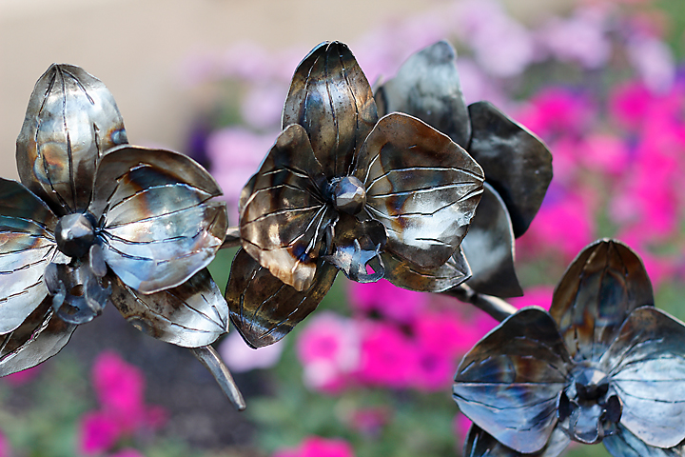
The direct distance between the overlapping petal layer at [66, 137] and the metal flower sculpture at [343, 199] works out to 0.098 meters.
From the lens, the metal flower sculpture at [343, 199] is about 0.308 meters away.
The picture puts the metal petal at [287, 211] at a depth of 0.299 meters.
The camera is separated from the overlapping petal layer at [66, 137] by 0.311 meters.
